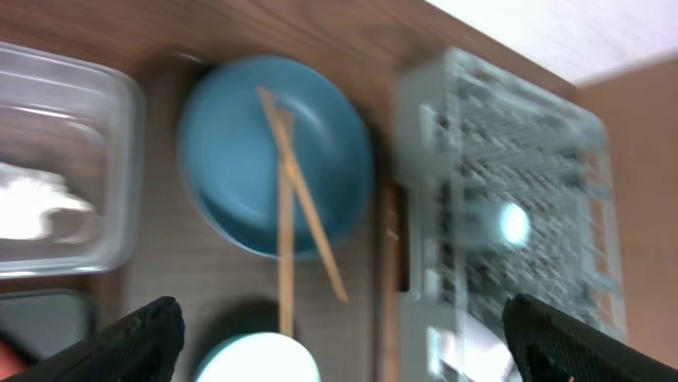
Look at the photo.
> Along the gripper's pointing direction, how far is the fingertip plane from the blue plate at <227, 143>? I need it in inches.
10.6 inches ahead.
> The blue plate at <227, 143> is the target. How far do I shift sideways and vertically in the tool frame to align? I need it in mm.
Aligning the claw with the blue plate at <227, 143> in gripper coordinates takes 118 millimetres to the left and 40 millimetres down.
